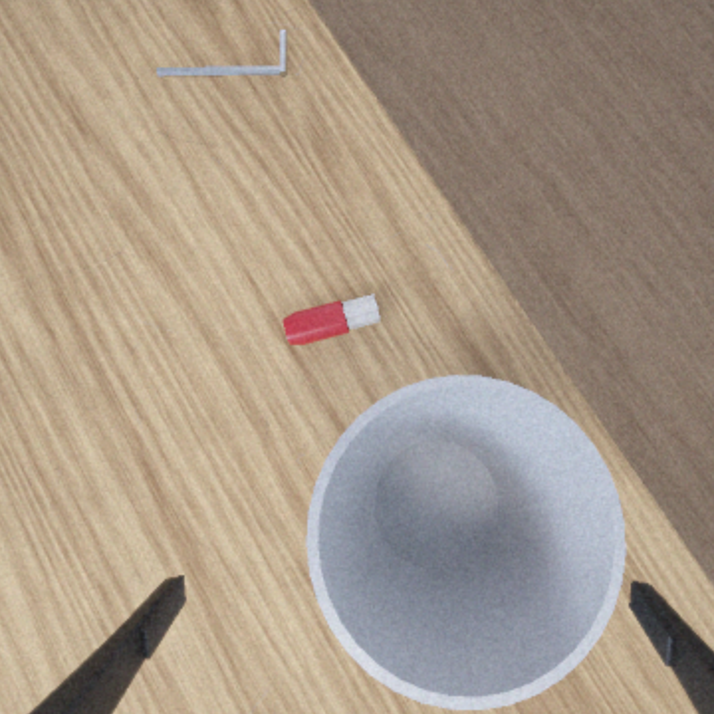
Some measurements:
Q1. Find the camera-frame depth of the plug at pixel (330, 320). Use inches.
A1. Roughly 9.3 inches.

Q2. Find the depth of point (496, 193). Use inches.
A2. Roughly 48.1 inches.

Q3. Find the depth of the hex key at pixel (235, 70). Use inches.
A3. Roughly 10.7 inches.

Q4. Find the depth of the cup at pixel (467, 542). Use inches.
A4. Roughly 8.7 inches.

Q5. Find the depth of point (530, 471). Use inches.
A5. Roughly 7.2 inches.

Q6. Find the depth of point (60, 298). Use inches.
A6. Roughly 10.1 inches.

